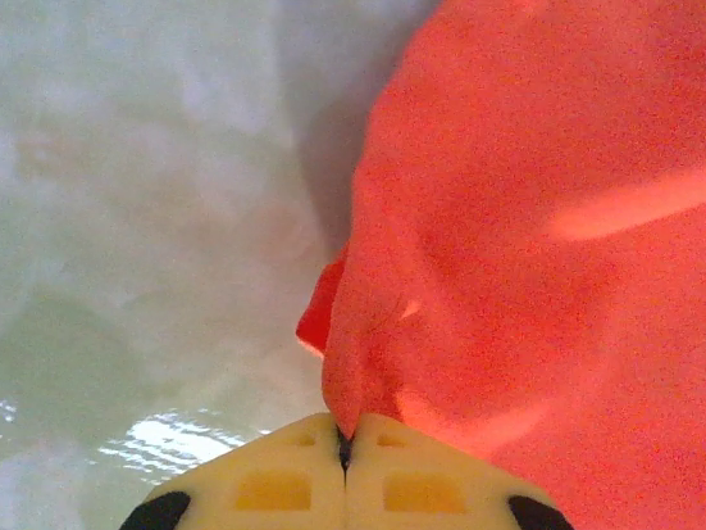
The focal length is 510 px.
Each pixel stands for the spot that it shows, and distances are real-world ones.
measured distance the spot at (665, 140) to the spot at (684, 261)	3.8 cm
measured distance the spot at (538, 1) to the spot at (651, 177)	5.6 cm
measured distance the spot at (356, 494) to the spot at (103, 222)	7.1 cm
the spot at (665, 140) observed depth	13.7 cm
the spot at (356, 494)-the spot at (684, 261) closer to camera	The spot at (356, 494)
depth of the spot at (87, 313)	10.0 cm
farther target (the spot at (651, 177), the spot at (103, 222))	The spot at (651, 177)
